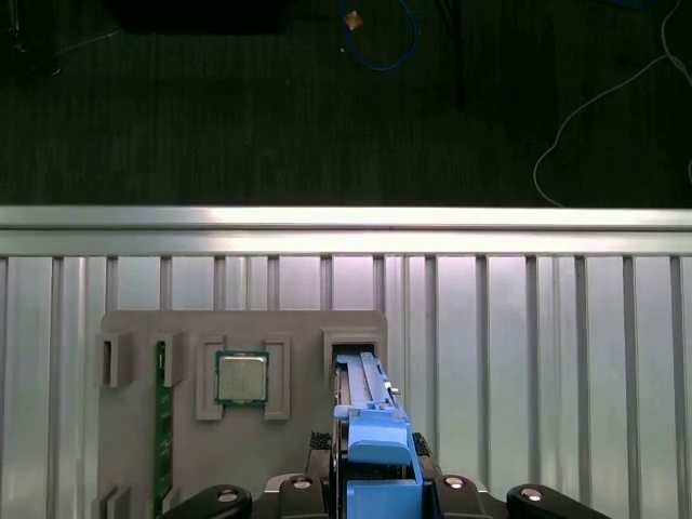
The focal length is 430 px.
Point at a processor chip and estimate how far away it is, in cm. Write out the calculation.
Position in the image: (241, 370)
Edge pixels: (242, 351), (242, 404)
Apparent size = 404 − 351 = 53 px
True size ≈ 3.6 cm
Distance = focal length × true size ÷ apparent size = 430 × 3.6 ÷ 53 = 29.2 cm
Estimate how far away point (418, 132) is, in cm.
116.7
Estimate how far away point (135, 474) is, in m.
0.301
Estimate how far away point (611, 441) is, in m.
0.328
